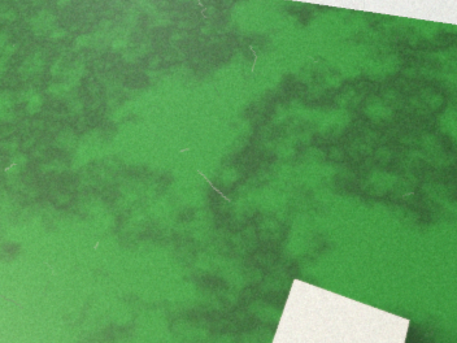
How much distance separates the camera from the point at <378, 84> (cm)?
25.3 centimetres
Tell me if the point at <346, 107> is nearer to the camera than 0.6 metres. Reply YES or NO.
YES
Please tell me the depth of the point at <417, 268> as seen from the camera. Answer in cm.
21.1 centimetres
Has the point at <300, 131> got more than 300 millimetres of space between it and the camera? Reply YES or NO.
NO
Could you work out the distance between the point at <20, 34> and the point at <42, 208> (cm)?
10.0 centimetres
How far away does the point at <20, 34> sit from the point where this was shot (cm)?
27.7 centimetres
